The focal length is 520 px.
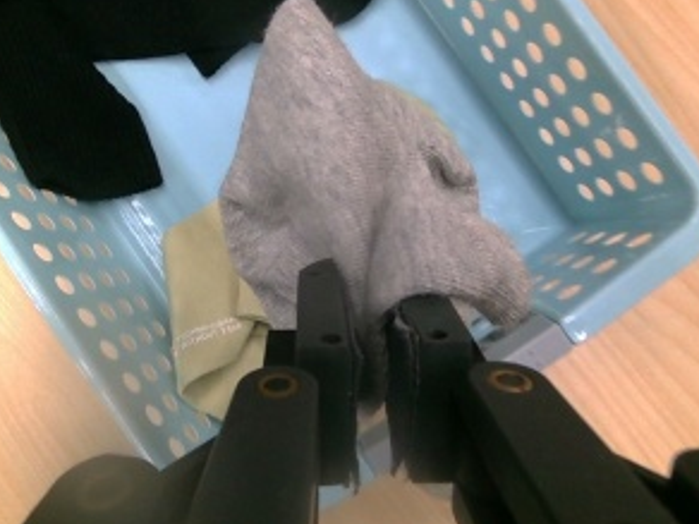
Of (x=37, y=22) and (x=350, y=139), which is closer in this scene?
(x=350, y=139)

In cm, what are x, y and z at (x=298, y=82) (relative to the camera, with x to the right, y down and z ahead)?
(-1.0, -3.6, 10.3)

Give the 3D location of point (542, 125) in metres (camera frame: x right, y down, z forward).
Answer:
(0.083, -0.059, 0.231)

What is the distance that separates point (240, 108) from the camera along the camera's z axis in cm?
25.7

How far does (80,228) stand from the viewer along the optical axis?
227 mm

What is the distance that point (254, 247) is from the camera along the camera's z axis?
0.134 metres

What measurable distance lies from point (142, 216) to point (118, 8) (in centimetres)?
10.2

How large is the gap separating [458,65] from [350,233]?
18.2 centimetres

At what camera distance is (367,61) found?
0.839ft

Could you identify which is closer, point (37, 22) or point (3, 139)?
point (3, 139)

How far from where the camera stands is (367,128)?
105 mm

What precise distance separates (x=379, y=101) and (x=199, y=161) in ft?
0.552

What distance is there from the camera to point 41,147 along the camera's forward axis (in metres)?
0.221

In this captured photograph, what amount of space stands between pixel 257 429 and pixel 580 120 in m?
0.190

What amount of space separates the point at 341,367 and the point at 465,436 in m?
0.021

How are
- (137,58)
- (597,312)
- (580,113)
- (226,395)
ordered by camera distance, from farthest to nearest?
(137,58), (226,395), (580,113), (597,312)

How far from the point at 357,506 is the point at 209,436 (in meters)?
0.092

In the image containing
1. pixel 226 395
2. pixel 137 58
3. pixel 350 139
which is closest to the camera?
pixel 350 139

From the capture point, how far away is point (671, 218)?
7.26 inches

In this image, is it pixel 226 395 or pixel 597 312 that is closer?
pixel 597 312

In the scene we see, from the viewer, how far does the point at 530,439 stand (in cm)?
6.0

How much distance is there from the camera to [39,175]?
0.694 ft

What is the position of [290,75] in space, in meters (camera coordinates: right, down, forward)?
(-0.012, -0.037, 0.104)
